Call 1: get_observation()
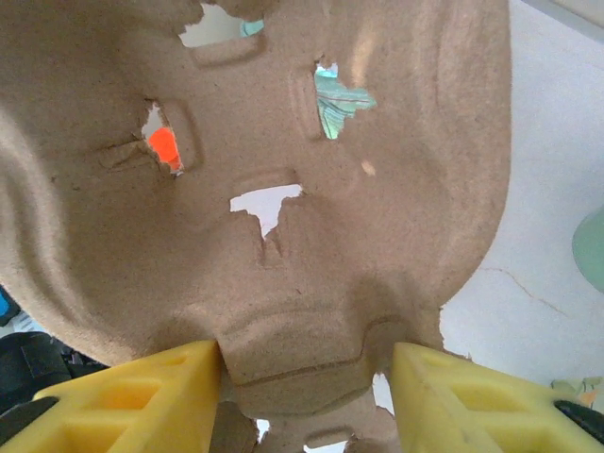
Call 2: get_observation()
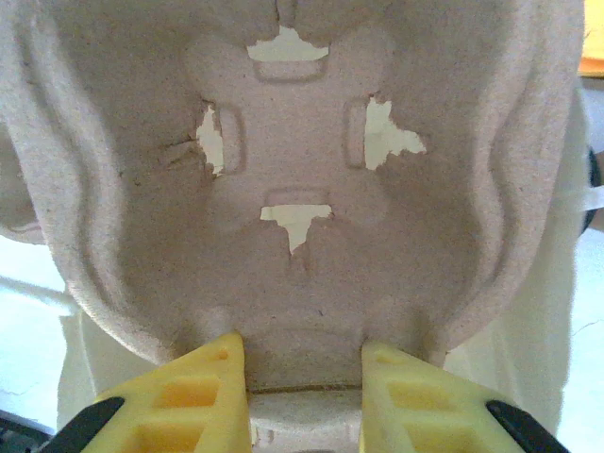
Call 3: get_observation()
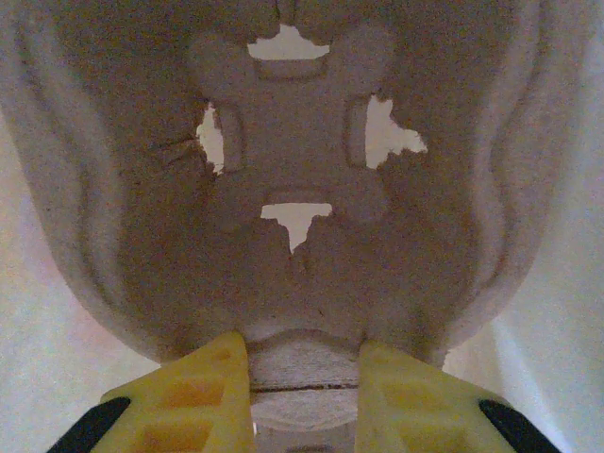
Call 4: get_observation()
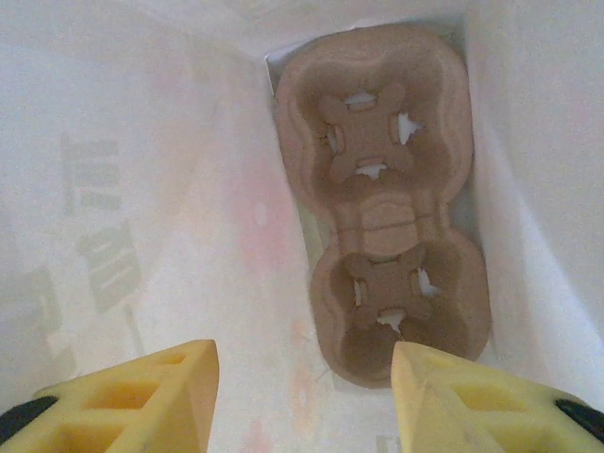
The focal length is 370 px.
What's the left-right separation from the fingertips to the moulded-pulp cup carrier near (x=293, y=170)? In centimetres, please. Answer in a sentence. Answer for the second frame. The left/right displacement of the moulded-pulp cup carrier near (x=293, y=170) relative to the tool tip is 0.4 cm to the left.
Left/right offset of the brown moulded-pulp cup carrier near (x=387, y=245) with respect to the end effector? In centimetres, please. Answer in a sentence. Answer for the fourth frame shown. The left-right offset of the brown moulded-pulp cup carrier near (x=387, y=245) with respect to the end effector is 4.9 cm to the right.
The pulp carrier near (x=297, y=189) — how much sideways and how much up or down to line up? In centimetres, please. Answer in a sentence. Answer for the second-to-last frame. Pointing the fingers straight at the pulp carrier near (x=297, y=189) calls for a shift of 0.2 cm to the left and 3.2 cm up.
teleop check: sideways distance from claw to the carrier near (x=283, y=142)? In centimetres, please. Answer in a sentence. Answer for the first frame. Measured sideways from the fingers, the position of the carrier near (x=283, y=142) is 0.6 cm to the left.
